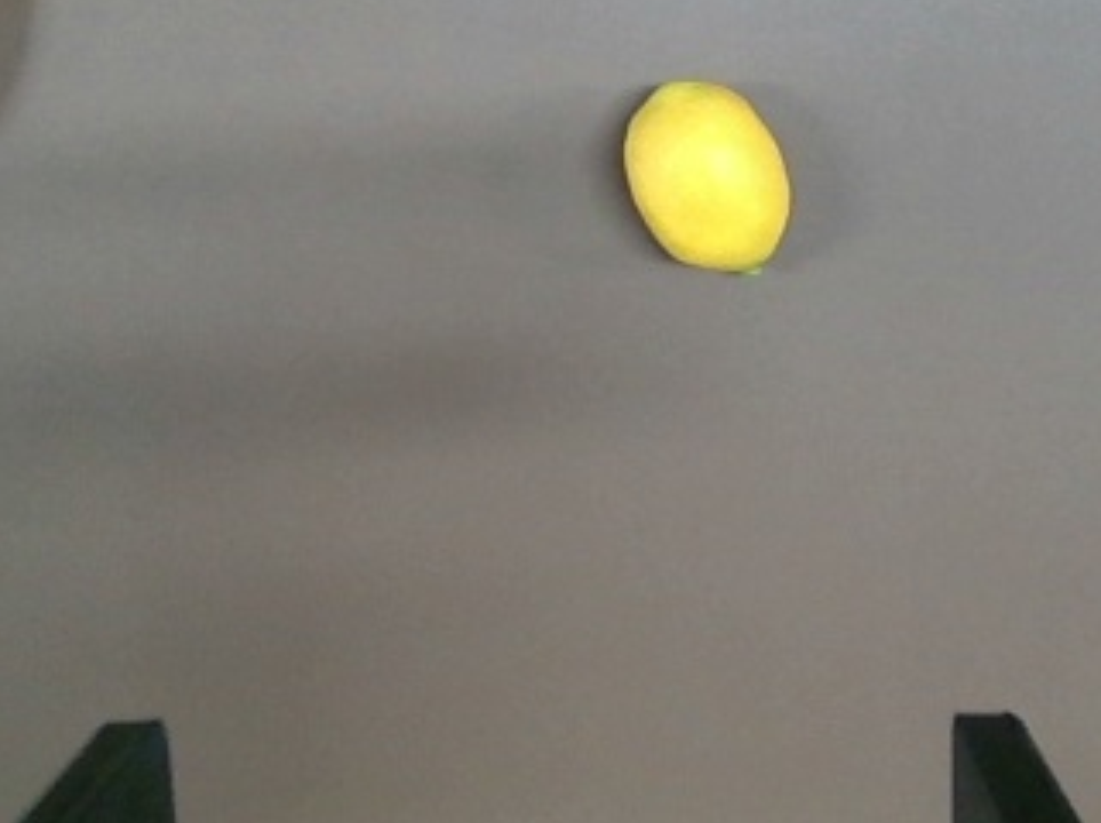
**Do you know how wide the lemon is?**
6.6 cm

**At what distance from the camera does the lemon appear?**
54.6 cm

